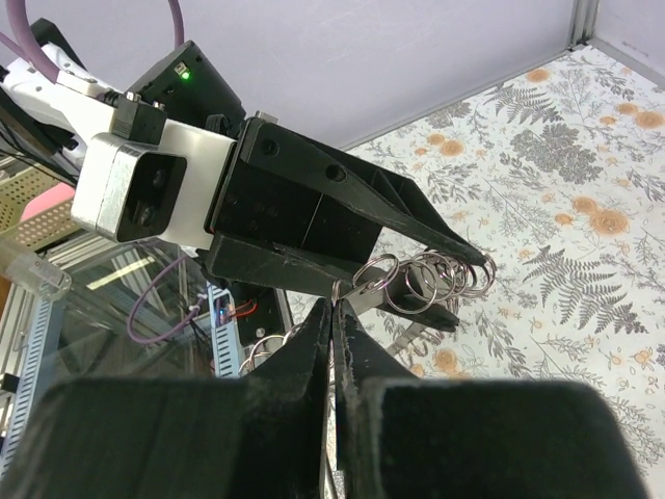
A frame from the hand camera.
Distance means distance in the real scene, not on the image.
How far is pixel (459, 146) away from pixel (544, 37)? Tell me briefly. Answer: The distance is about 33.4 centimeters.
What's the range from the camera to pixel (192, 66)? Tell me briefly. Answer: Approximately 22.9 centimeters.
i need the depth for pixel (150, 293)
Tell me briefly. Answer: Close to 74.5 centimeters.
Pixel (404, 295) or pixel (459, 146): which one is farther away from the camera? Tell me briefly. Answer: Pixel (459, 146) is farther.
